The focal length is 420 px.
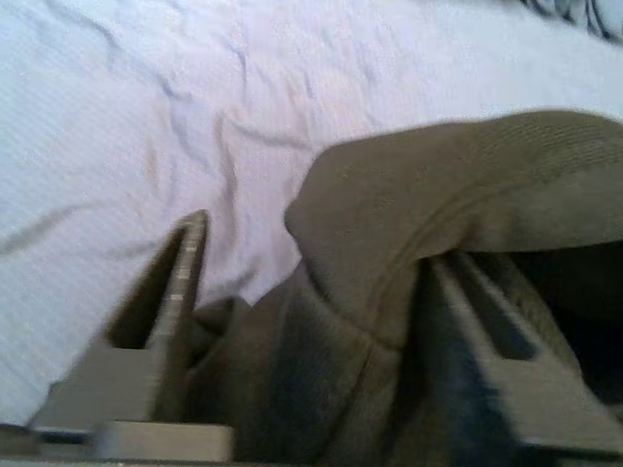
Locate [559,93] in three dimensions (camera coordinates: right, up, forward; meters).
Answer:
(0.294, 0.167, 0.535)

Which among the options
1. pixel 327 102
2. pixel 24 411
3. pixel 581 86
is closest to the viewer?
pixel 24 411

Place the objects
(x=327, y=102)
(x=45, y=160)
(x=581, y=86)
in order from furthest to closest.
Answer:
(x=581, y=86)
(x=327, y=102)
(x=45, y=160)

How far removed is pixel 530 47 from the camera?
0.58 meters

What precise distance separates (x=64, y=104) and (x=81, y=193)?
0.09 metres

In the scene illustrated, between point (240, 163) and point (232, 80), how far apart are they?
0.333ft

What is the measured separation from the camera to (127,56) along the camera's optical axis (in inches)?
14.84

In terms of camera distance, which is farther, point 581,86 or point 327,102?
point 581,86

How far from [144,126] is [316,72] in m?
0.18

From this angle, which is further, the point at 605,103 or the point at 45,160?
the point at 605,103

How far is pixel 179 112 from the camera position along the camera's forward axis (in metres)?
0.35

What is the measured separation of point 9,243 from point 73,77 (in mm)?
168

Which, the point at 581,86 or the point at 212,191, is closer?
the point at 212,191

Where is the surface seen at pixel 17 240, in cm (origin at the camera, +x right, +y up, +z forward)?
(-19.3, -0.4, 25.9)

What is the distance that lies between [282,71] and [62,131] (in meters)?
0.21

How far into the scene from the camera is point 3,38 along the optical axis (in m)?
0.35

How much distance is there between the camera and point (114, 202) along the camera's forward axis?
0.960 feet

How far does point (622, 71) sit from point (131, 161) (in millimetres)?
648

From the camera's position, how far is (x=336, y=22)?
19.04 inches

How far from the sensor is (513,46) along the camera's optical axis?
0.56 metres

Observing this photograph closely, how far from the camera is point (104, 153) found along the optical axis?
0.31 metres

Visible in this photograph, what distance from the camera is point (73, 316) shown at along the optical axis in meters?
0.24

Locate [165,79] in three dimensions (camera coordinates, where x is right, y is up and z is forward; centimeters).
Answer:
(-13.2, 14.0, 37.3)
